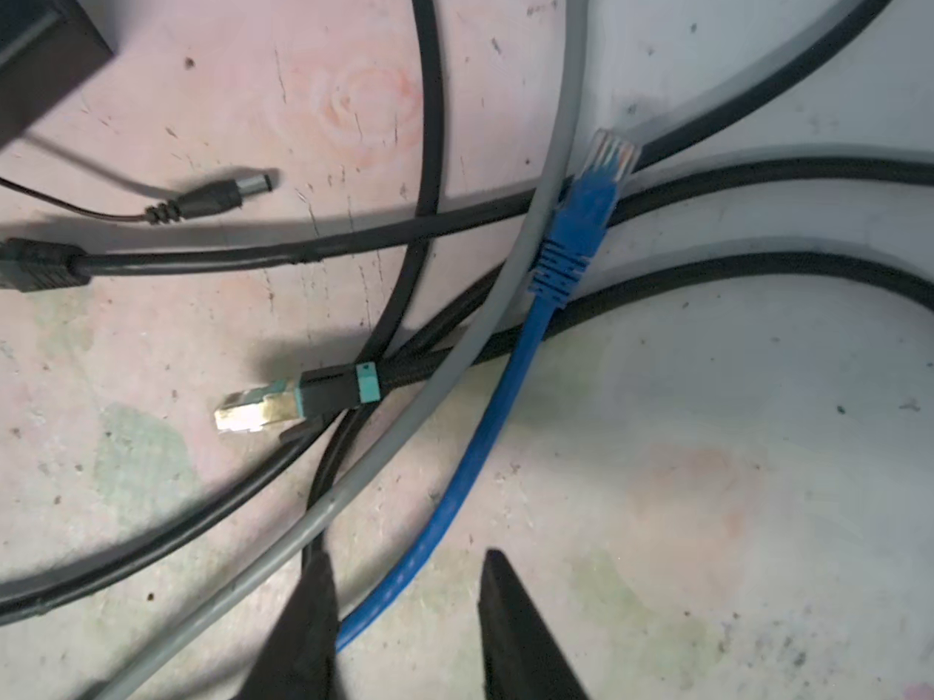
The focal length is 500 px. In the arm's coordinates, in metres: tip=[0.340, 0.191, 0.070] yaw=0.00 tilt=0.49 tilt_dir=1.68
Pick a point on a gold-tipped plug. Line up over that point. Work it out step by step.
Gold-tipped plug: at (258, 413)
Where the gripper would land: (407, 473)
Gap right in the picture ≈ -0.040 m
Gap up in the picture ≈ 0.020 m
Picture right, in the arm's axes = (cos(yaw), sin(yaw)) = (cos(0.00), sin(0.00)) = (1.000, 0.000)
Picture up, in the arm's axes = (-sin(yaw), cos(yaw)) = (0.000, 1.000)
Move = gap right × picture right + gap up × picture up = -0.040 × (1.000, 0.000) + 0.020 × (0.000, 1.000) = (-0.040, 0.020) m
Target = tip + move = (0.340, 0.191) + (-0.040, 0.020) = (0.300, 0.211) m
Distance to move = √((-0.040)² + 0.020²) = 0.045 m
Lined up to begin with (within 0.02 m)? 0.045 ≥ 0.02, so no
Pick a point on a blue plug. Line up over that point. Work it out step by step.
Blue plug: at (601, 188)
Where the gripper would land: (407, 473)
Gap right in the picture ≈ 0.051 m
Gap up in the picture ≈ 0.075 m
Picture right, in the arm's axes = (cos(yaw), sin(yaw)) = (cos(0.00), sin(0.00)) = (1.000, 0.000)
Picture up, in the arm's axes = (-sin(yaw), cos(yaw)) = (0.000, 1.000)
Move = gap right × picture right + gap up × picture up = 0.051 × (1.000, 0.000) + 0.075 × (0.000, 1.000) = (0.051, 0.075) m
Target = tip + move = (0.340, 0.191) + (0.051, 0.075) = (0.391, 0.266) m
Distance to move = √(0.051² + 0.075²) = 0.091 m
Lined up to begin with (within 0.02 m)? 0.091 ≥ 0.02, so no
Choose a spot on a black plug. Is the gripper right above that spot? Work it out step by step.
Black plug: at (9, 266)
Where the gripper would land: (407, 473)
Gap right in the picture ≈ -0.111 m
Gap up in the picture ≈ 0.059 m
Picture right, in the arm's axes = (cos(yaw), sin(yaw)) = (cos(0.00), sin(0.00)) = (1.000, 0.000)
Picture up, in the arm's axes = (-sin(yaw), cos(yaw)) = (0.000, 1.000)
Move = gap right × picture right + gap up × picture up = -0.111 × (1.000, 0.000) + 0.059 × (0.000, 1.000) = (-0.111, 0.059) m
Target = tip + move = (0.340, 0.191) + (-0.111, 0.059) = (0.229, 0.250) m
Distance to move = √((-0.111)² + 0.059²) = 0.126 m
Lined up (within 0.02 m)? 0.126 ≥ 0.02, so no
